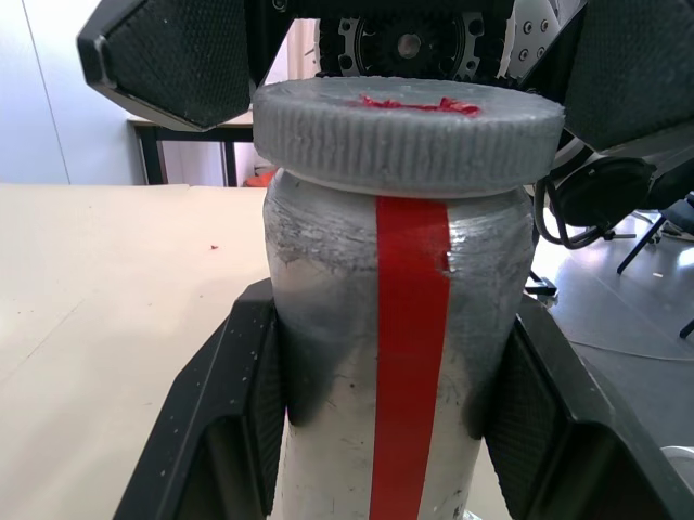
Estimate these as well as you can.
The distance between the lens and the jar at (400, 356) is 6.4 cm.
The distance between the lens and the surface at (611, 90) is 7.3 cm.
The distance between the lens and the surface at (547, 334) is 7.0 cm.
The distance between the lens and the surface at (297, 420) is 8.0 cm.
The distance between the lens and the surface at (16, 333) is 32.3 cm.
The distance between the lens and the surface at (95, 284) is 39.3 cm.
